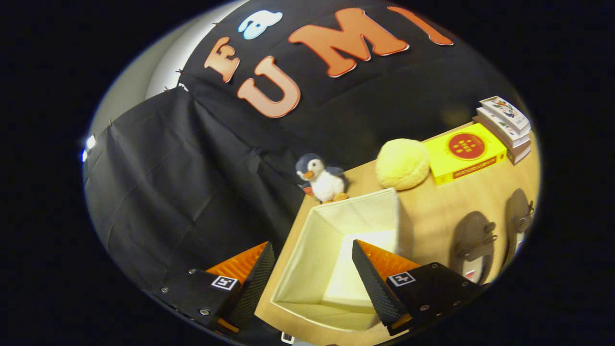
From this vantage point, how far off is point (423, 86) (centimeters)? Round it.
36 centimeters

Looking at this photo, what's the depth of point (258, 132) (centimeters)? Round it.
82 centimeters

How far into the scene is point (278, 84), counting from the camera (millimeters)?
551 millimeters

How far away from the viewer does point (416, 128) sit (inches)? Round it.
20 inches

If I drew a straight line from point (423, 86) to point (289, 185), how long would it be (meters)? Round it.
0.93 meters

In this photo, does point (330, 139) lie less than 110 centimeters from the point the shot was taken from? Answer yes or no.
Yes

